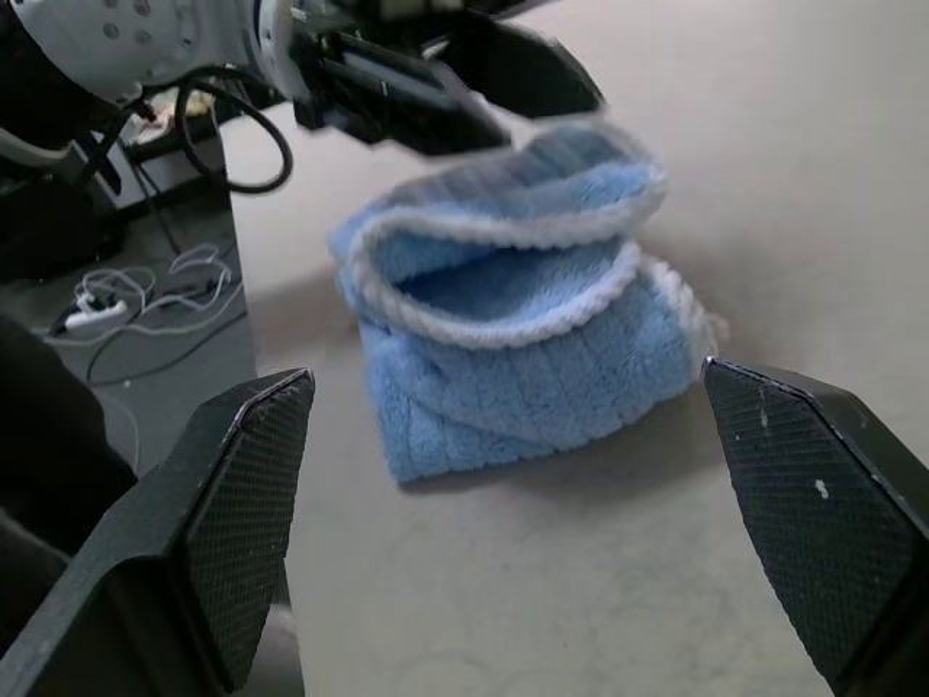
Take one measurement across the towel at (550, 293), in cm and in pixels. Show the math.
Real size ≈ 11.0 cm
Endpoints: (367, 361), (650, 257)
Size in pixels = √((650 − 367)² + (361 − 257)²) = 302 px
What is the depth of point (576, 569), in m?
0.170
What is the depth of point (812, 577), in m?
0.071
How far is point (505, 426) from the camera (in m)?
0.192
